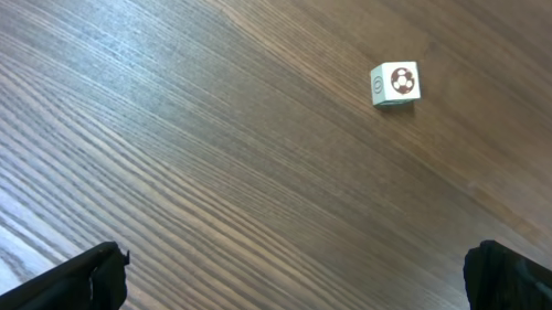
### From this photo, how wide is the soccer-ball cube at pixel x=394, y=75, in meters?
0.037 meters

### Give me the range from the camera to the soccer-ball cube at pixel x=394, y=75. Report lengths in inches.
11.2 inches

